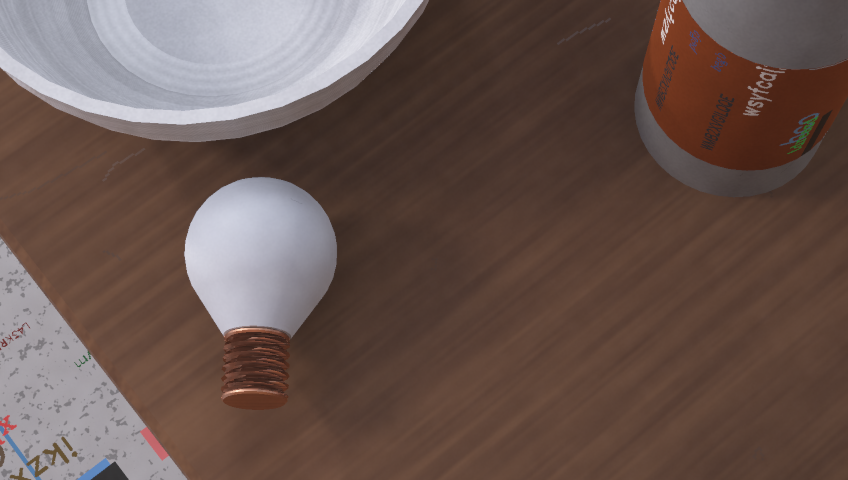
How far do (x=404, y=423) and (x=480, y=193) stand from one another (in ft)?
0.183

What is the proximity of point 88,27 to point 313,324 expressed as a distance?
89mm

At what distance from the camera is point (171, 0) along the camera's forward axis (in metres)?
0.361

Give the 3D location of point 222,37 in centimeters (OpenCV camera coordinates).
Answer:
(-4.7, -4.7, 35.8)

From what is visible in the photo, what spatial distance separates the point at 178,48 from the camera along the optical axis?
35.7 centimetres

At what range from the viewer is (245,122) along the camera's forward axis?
30.8 cm

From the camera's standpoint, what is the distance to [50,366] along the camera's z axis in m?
1.036

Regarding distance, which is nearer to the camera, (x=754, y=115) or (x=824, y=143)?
(x=754, y=115)

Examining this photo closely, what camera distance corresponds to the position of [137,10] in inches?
14.18

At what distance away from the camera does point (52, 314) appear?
104.9 centimetres

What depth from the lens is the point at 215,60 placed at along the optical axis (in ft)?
1.166

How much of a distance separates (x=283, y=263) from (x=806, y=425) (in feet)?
0.382

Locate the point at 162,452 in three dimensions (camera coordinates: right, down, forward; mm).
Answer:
(-172, 140, 1014)

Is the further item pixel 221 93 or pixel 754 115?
pixel 221 93

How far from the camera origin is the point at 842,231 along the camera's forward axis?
344 mm

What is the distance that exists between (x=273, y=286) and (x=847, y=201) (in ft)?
0.433

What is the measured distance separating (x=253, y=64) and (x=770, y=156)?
11.8cm

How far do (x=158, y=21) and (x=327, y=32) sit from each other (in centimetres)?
4.0

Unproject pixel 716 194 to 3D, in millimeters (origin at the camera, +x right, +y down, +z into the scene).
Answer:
(66, -10, 347)

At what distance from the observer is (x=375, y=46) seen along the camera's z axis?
12.20 inches

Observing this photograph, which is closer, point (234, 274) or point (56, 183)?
point (234, 274)
